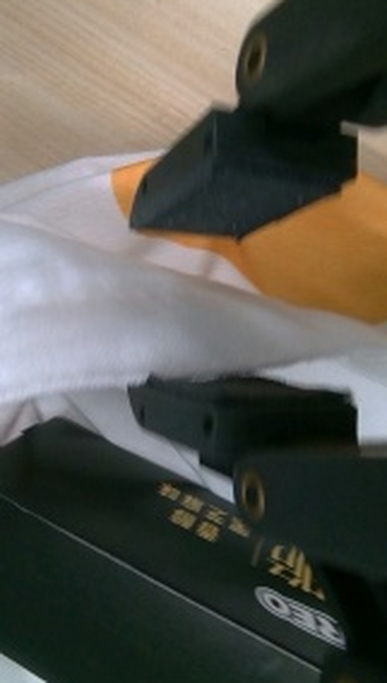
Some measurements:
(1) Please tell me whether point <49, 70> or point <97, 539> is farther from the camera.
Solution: point <49, 70>
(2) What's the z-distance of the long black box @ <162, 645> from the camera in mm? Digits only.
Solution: 129
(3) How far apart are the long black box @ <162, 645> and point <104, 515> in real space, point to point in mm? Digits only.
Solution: 35
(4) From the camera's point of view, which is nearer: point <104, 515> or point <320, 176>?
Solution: point <320, 176>
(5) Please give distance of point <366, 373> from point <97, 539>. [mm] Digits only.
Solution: 85
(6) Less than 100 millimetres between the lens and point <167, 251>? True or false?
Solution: False
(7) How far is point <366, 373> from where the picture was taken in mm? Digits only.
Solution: 147
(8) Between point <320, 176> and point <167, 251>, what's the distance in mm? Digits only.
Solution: 71
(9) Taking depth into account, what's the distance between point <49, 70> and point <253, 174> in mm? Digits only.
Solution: 130
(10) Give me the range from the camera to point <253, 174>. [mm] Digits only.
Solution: 80
